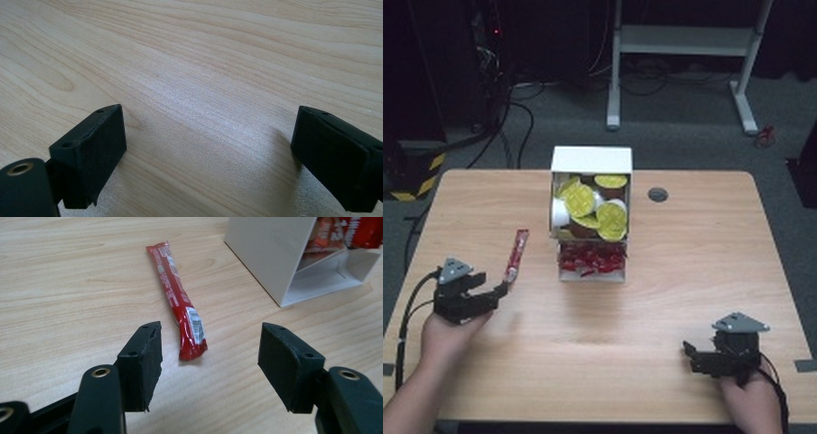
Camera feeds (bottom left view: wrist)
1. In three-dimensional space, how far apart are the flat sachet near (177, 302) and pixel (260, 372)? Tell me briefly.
From the flat sachet near (177, 302) to pixel (260, 372) it is 0.091 m.
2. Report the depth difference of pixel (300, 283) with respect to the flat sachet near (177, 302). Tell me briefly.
In this image, pixel (300, 283) is behind the flat sachet near (177, 302) by roughly 0.057 m.
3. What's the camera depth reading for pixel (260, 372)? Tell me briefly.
Seen from the camera, pixel (260, 372) lies at a depth of 0.158 m.
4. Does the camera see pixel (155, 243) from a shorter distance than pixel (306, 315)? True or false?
false
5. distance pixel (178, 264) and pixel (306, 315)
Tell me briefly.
Taking depth into account, pixel (178, 264) and pixel (306, 315) are 0.149 m apart.
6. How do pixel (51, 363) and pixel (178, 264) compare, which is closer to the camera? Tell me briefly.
Looking at pixel (51, 363) and pixel (178, 264), what sits nearer the lens is pixel (51, 363).
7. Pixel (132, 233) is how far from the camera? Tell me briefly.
Along the camera's viewing axis, pixel (132, 233) is 0.249 m out.
